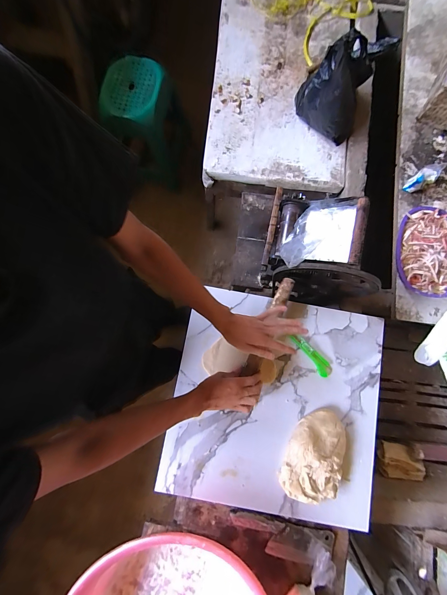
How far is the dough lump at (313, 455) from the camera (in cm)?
59.9
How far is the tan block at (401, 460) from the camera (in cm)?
96.4
